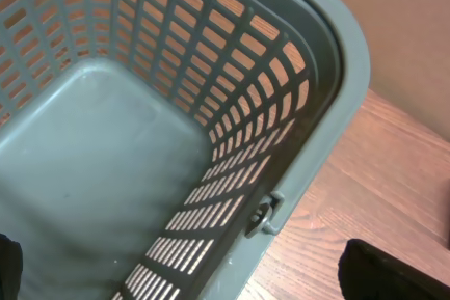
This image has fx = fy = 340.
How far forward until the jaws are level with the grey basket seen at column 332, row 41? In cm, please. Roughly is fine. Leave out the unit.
15
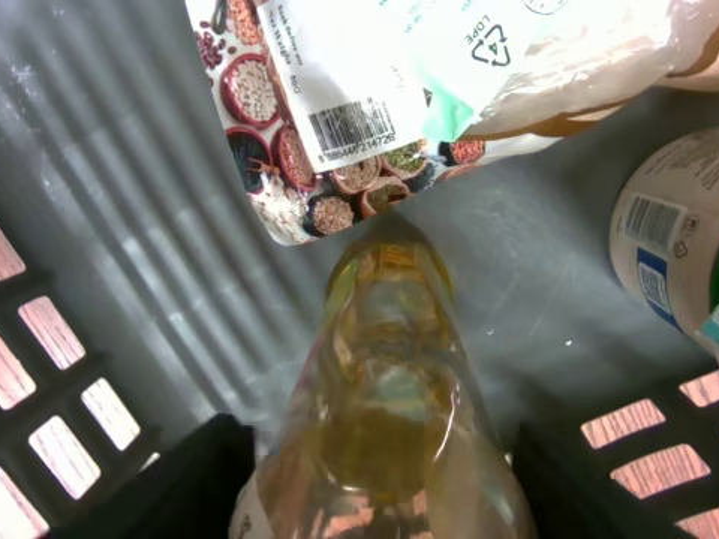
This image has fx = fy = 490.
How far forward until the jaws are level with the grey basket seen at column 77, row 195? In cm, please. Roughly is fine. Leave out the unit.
10
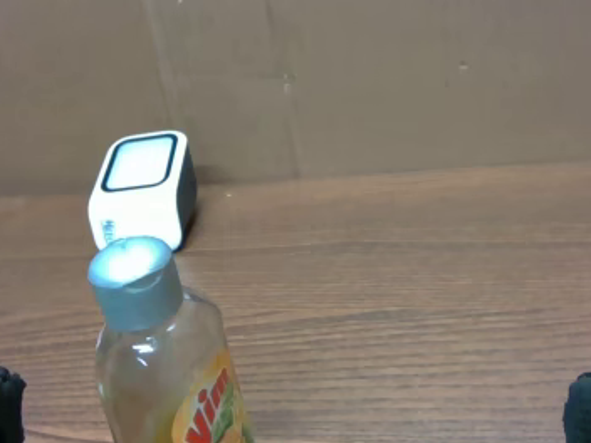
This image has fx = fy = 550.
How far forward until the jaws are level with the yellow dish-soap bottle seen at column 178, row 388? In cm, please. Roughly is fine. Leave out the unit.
9
